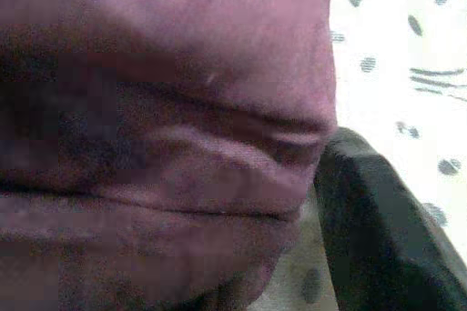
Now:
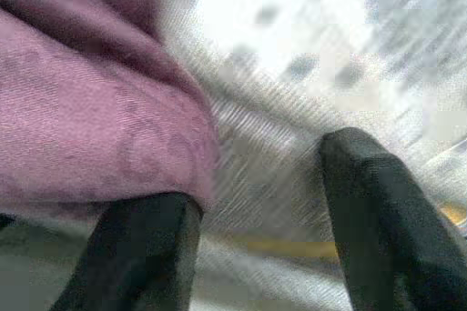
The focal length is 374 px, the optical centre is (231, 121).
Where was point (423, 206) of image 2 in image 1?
on the gripper
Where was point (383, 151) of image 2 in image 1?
on the gripper
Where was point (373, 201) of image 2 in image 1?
on the gripper
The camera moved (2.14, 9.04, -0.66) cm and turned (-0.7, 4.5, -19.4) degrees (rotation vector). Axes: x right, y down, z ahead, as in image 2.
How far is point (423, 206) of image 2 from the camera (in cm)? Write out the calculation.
In image 1: it moves with the camera, so can't triangulate
Depth by eye: about 6.4 cm
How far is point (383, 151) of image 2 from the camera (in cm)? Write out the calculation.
In image 1: it moves with the camera, so can't triangulate
Depth by eye: about 8.5 cm
